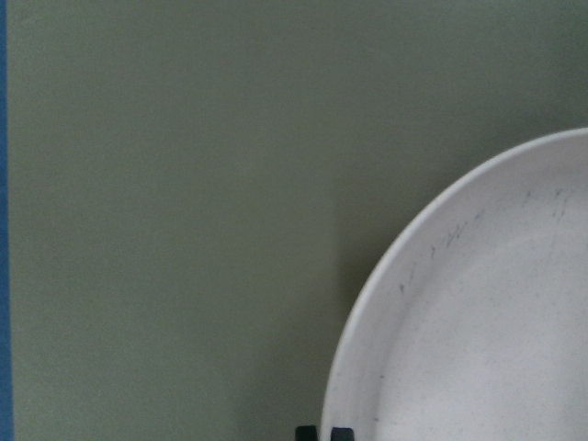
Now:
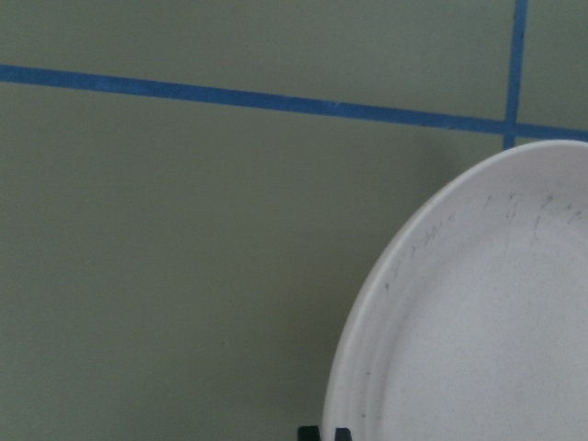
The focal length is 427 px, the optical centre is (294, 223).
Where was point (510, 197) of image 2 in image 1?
moved
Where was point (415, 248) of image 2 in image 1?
moved
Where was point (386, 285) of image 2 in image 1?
moved
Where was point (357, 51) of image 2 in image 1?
out of view
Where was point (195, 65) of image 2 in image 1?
out of view
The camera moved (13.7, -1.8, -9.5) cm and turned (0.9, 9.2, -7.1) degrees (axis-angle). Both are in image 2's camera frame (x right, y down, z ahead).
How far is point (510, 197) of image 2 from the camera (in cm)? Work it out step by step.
Same point in image 1: it moved, so can't triangulate
Depth by eye: about 20.4 cm
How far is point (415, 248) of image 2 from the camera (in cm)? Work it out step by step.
Same point in image 1: it moved, so can't triangulate
Depth by eye: about 18.1 cm
